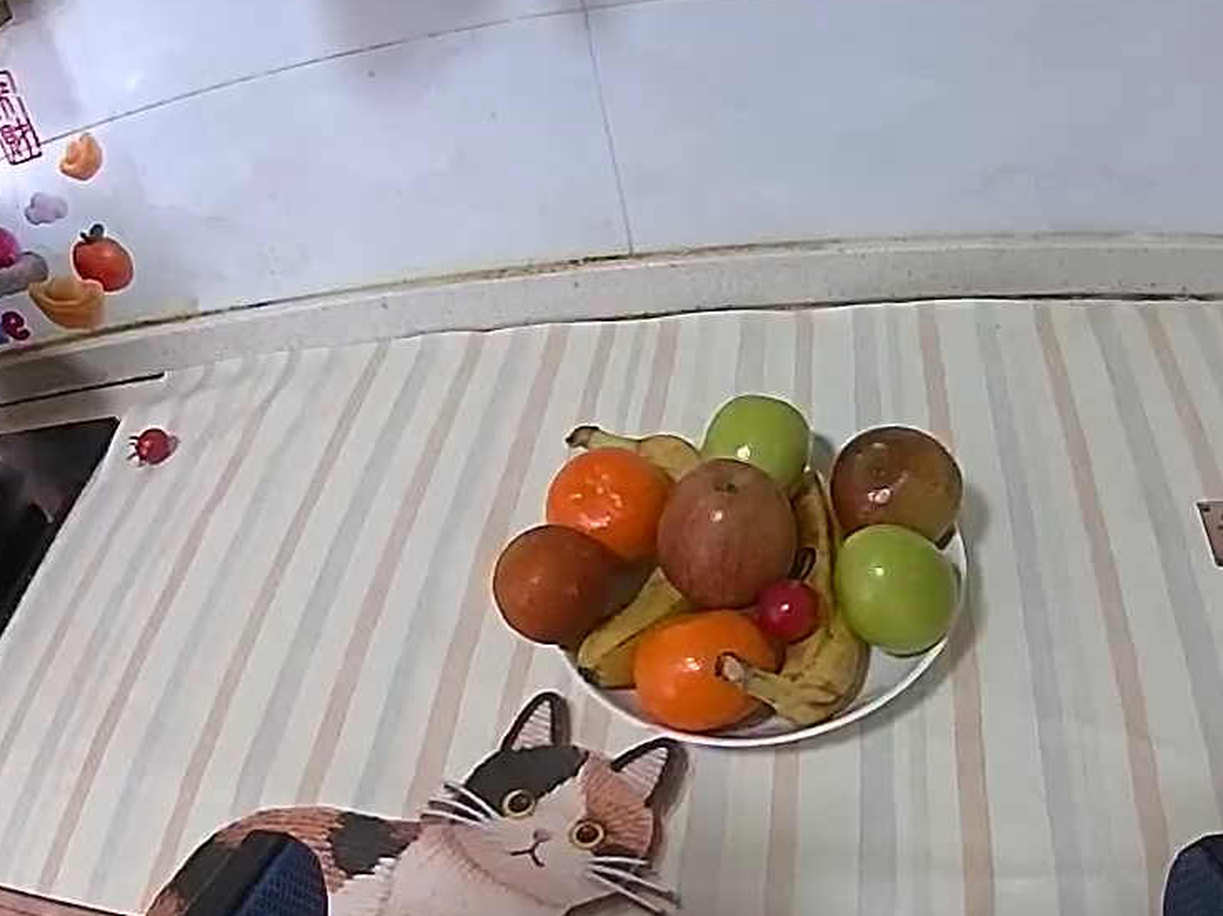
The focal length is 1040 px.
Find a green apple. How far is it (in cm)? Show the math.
Position in the image: (900, 593)
Opposite edges: (845, 540), (942, 637)
Size in pixels = √((942 − 845)² + (637 − 540)²) = 137 px
Actual size ≈ 6.2 cm
Depth = focal length × actual size ÷ size in pixels = 1040 × 6.2 ÷ 137 = 47.1 cm
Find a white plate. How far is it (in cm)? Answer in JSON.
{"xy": [892, 677], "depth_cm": 47.5}
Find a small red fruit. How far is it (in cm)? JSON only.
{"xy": [790, 608], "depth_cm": 46.4}
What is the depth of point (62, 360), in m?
0.774
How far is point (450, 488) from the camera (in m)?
0.633
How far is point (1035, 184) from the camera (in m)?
0.653
